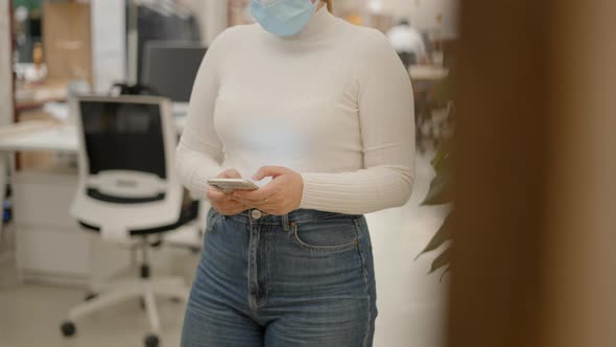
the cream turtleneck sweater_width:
0.45 metres
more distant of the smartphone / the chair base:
the chair base
